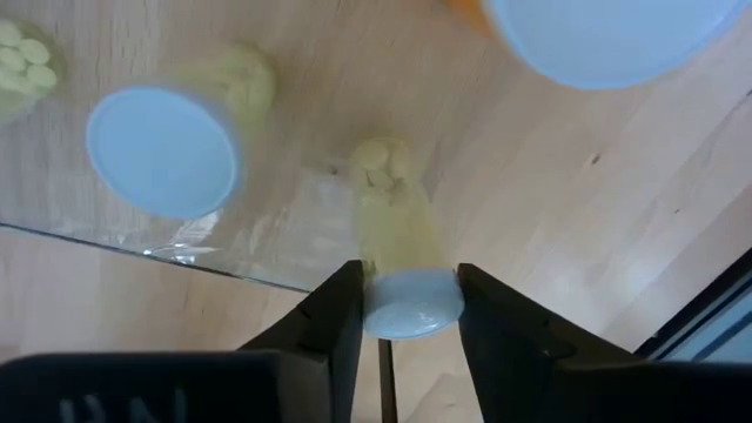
(1) From the tips of the fingers, how far is it to the small pale yellow bottle near column 400, row 254?
1: 0.033 m
2: 0.071 m
3: 0.015 m
Solution: 3
